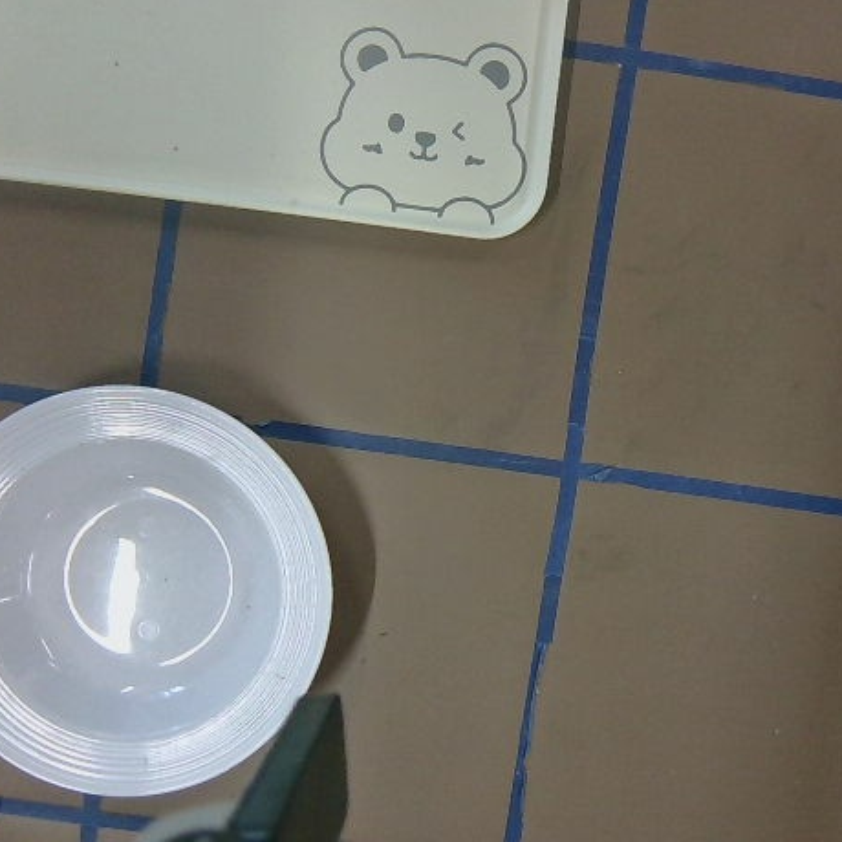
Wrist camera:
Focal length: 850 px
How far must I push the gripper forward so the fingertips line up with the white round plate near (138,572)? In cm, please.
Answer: 31.9 centimeters.
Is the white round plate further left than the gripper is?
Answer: Yes.
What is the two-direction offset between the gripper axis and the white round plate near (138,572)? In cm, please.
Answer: 24.0 centimeters to the left / 6.8 centimeters down.
